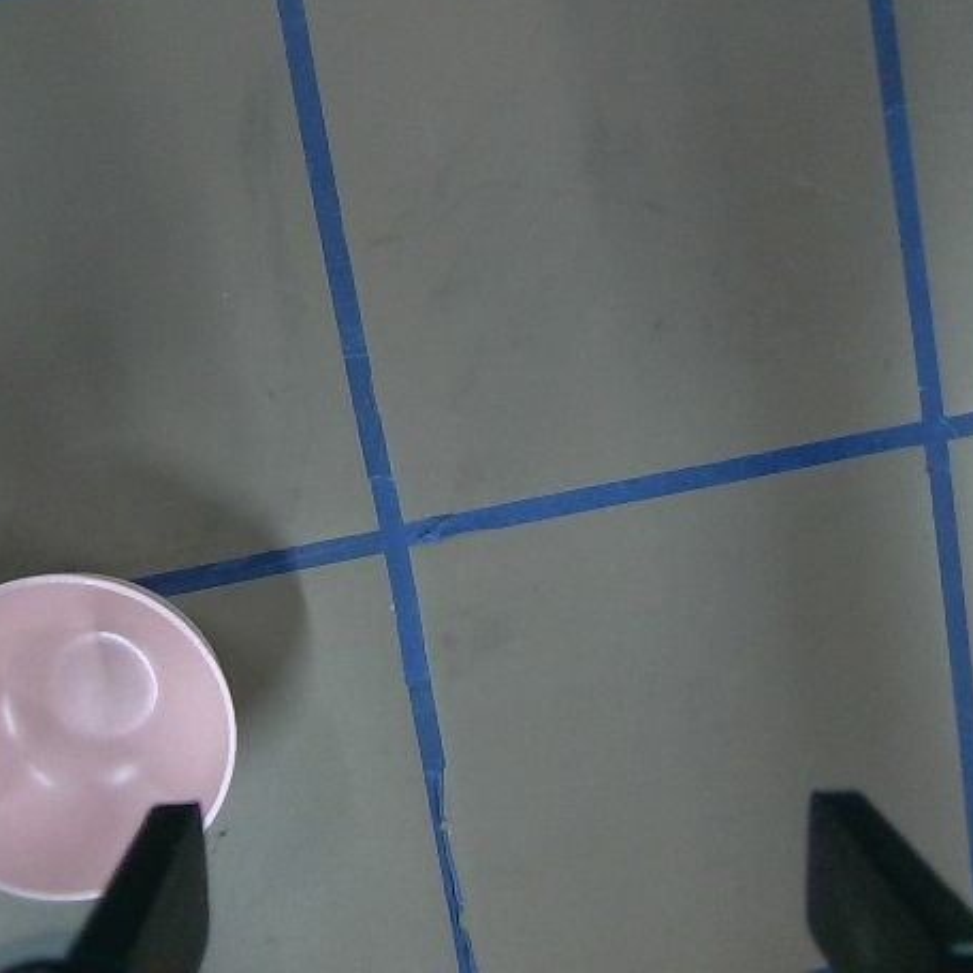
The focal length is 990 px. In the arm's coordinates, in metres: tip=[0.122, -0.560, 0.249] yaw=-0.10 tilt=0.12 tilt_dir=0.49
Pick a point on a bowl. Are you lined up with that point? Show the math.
Bowl: at (65, 705)
Where the gripper would land: (404, 582)
Gap right in the picture ≈ -0.139 m
Gap up in the picture ≈ -0.047 m
Picture right, in the arm's axes = (cos(yaw), sin(yaw)) = (cos(-0.10), sin(-0.10)) = (0.995, -0.100)
Picture up, in the arm's axes = (-sin(yaw), cos(yaw)) = (0.100, 0.995)
Move = gap right × picture right + gap up × picture up = -0.139 × (0.995, -0.100) + (-0.047) × (0.100, 0.995) = (-0.143, -0.033) m
Target = tip + move = (0.122, -0.560) + (-0.143, -0.033) = (-0.021, -0.593) m
Distance to move = √((-0.143)² + (-0.033)²) = 0.147 m
Lined up (within 0.02 m)? 0.147 ≥ 0.02, so no
